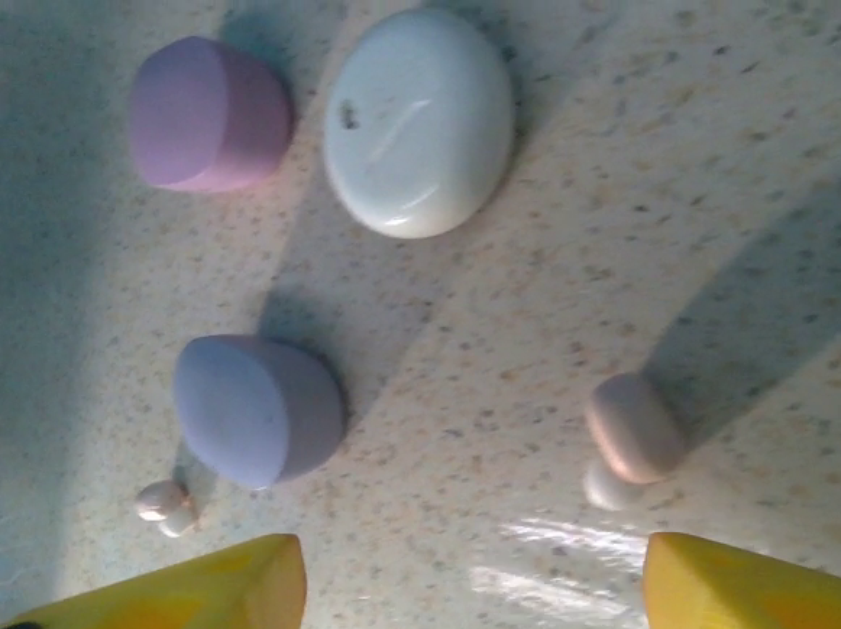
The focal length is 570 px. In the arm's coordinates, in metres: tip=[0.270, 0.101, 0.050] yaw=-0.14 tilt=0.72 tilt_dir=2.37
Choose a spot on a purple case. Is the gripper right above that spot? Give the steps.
Purple case: pixel (207, 113)
Spot straight below the gripper: (580, 497)
Gap right in the image ~ -0.098 m
Gap up in the image ~ 0.097 m
Image right, in the arm's axes = (cos(yaw), sin(yaw)) = (cos(-0.14), sin(-0.14)) = (0.990, -0.140)
Image up, in the arm's axes = (-sin(yaw), cos(yaw)) = (0.140, 0.990)
Move = gap right * image right + gap up * image up = -0.098 * (0.990, -0.140) + 0.097 * (0.140, 0.990) = (-0.083, 0.110) m
New position = tip + move = (0.270, 0.101) + (-0.083, 0.110) = (0.187, 0.211) m
Distance to move = sqrt((-0.083)**2 + 0.110**2) = 0.138 m
Lined up (within 0.02 m)? 0.138 >= 0.02, so no
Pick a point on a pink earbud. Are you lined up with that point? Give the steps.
Pink earbud: pixel (636, 434)
Spot straight below the gripper: (580, 497)
Gap right in the image ~ 0.017 m
Gap up in the image ~ 0.018 m
Image right, in the arm's axes = (cos(yaw), sin(yaw)) = (cos(-0.14), sin(-0.14)) = (0.990, -0.140)
Image up, in the arm's axes = (-sin(yaw), cos(yaw)) = (0.140, 0.990)
Move = gap right * image right + gap up * image up = 0.017 * (0.990, -0.140) + 0.018 * (0.140, 0.990) = (0.019, 0.015) m
New position = tip + move = (0.270, 0.101) + (0.019, 0.015) = (0.289, 0.116) m
Distance to move = sqrt(0.019**2 + 0.015**2) = 0.024 m
Lined up (within 0.02 m)? 0.024 >= 0.02, so no
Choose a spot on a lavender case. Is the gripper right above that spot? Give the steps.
Lavender case: pixel (256, 409)
Spot straight below the gripper: (580, 497)
Gap right in the image ~ -0.081 m
Gap up in the image ~ 0.016 m
Image right, in the arm's axes = (cos(yaw), sin(yaw)) = (cos(-0.14), sin(-0.14)) = (0.990, -0.140)
Image up, in the arm's axes = (-sin(yaw), cos(yaw)) = (0.140, 0.990)
Move = gap right * image right + gap up * image up = -0.081 * (0.990, -0.140) + 0.016 * (0.140, 0.990) = (-0.078, 0.027) m
New position = tip + move = (0.270, 0.101) + (-0.078, 0.027) = (0.192, 0.128) m
Distance to move = sqrt((-0.078)**2 + 0.027**2) = 0.083 m
Lined up (within 0.02 m)? 0.083 >= 0.02, so no
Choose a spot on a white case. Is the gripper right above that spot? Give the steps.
White case: pixel (420, 123)
Spot straight below the gripper: (580, 497)
Gap right in the image ~ -0.024 m
Gap up in the image ~ 0.080 m
Image right, in the arm's axes = (cos(yaw), sin(yaw)) = (cos(-0.14), sin(-0.14)) = (0.990, -0.140)
Image up, in the arm's axes = (-sin(yaw), cos(yaw)) = (0.140, 0.990)
Move = gap right * image right + gap up * image up = -0.024 * (0.990, -0.140) + 0.080 * (0.140, 0.990) = (-0.013, 0.083) m
New position = tip + move = (0.270, 0.101) + (-0.013, 0.083) = (0.257, 0.184) m
Distance to move = sqrt((-0.013)**2 + 0.083**2) = 0.084 m
Lined up (within 0.02 m)? 0.084 >= 0.02, so no
